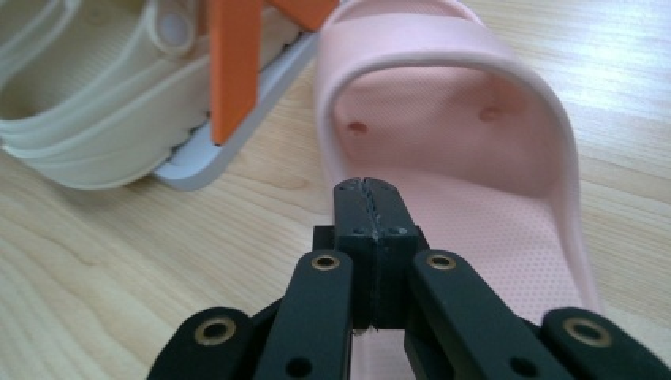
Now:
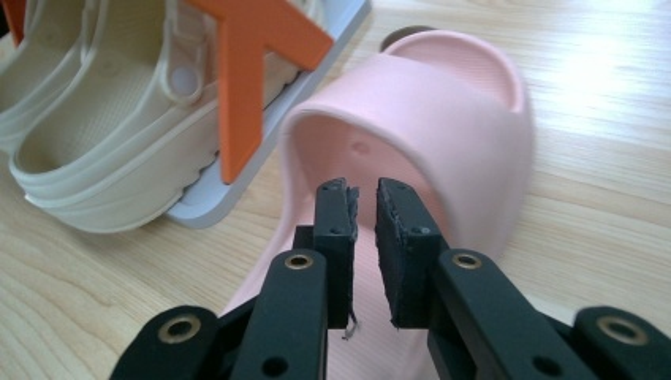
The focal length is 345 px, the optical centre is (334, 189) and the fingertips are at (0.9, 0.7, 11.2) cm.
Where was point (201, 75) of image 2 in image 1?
[193, 25]
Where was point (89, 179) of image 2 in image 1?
[69, 130]
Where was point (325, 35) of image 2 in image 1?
out of view
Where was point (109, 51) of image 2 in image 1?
out of view
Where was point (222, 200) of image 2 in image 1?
[212, 162]
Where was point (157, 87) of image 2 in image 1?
[144, 34]
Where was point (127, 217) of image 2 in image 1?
[111, 174]
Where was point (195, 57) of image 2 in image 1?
[187, 5]
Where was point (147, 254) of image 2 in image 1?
[132, 214]
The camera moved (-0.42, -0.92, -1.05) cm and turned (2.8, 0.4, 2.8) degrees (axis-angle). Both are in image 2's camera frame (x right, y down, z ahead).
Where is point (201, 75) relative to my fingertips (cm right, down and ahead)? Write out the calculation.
Match in image 1: (193, 25)
Lens distortion: small
With the camera's turn undone = (193, 25) rotated by (-2.8, -0.4, -2.8) degrees = (186, 52)
Shift in y = 52 - 75 = -23 px
Pixels from centre = 52 - 189 = -137 px
Depth = (focal length * move down - pixels from centre * move ahead) / shift = (345 * (-0.92) - (-137) * (-1.05)) / (-23) = (-317.4 - 143.85) / (-23) = -461.25 / (-23) = 20.1 cm
Right of the camera = (x - centre x) * depth / focal length = (201 - 334) * 20.1 / 345 = -7.7 cm
Down from the camera = (y - centre y) * depth / focal length = (75 - 189) * 20.1 / 345 = -6.6 cm
From the fingertips = (right, down, depth) - fingertips = (-7.7, -6.6, 20.1) - (0.9, 0.7, 11.2) = (-8.6, -7.3, 8.9) cm
Between the fingers? no
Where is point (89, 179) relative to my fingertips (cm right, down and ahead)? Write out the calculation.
Match in image 1: (69, 130)
Lens distortion: small
With the camera's turn undone = (69, 130) rotated by (-2.8, -0.4, -2.8) degrees = (65, 160)
Shift in x = 65 - 89 = -24 px
Pixels from centre = 65 - 334 = -269 px
Depth = (focal length * move right - pixels from centre * move ahead) / shift = (345 * (-0.42) - (-269) * (-1.05)) / (-24) = (-144.9 - 282.45) / (-24) = -427.35 / (-24) = 17.8 cm
Right of the camera ~ -12.8 cm
Down from the camera ~ -0.5 cm
From the fingertips = (right, down, depth) - fingertips = (-12.8, -0.5, 17.8) - (0.9, 0.7, 11.2) = (-13.7, -1.2, 6.6) cm
Between the fingers? no
